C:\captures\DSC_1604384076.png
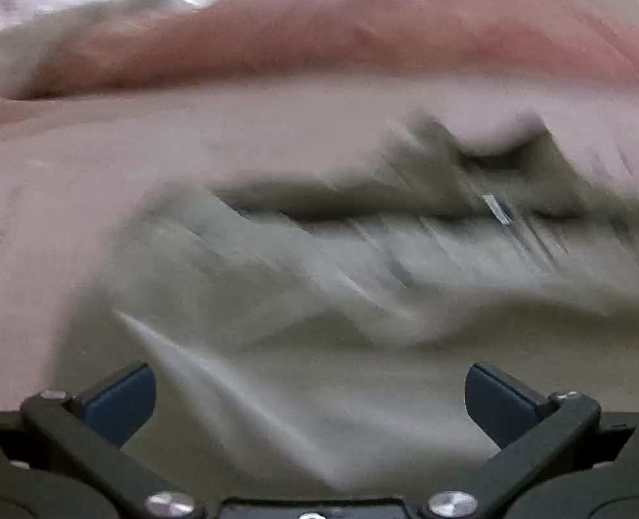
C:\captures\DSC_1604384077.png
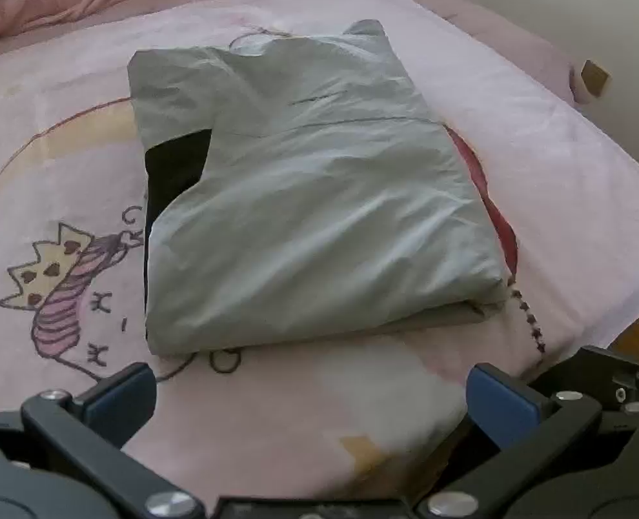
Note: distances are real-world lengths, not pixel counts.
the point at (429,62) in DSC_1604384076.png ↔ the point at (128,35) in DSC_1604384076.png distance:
20.2 inches
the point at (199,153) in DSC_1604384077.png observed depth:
16.6 inches
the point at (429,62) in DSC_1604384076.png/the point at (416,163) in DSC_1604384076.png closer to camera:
the point at (416,163) in DSC_1604384076.png
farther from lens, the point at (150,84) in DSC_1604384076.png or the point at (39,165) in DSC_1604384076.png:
the point at (150,84) in DSC_1604384076.png
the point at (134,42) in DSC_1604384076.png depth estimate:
27.0 inches
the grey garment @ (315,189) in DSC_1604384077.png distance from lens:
15.7 inches
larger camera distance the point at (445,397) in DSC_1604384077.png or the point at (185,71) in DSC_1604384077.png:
the point at (185,71) in DSC_1604384077.png
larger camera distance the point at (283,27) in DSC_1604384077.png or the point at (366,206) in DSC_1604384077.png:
the point at (283,27) in DSC_1604384077.png
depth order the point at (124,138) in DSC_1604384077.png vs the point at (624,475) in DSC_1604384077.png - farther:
the point at (124,138) in DSC_1604384077.png
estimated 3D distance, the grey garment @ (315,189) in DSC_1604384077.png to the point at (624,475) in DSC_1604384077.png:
14.0 inches
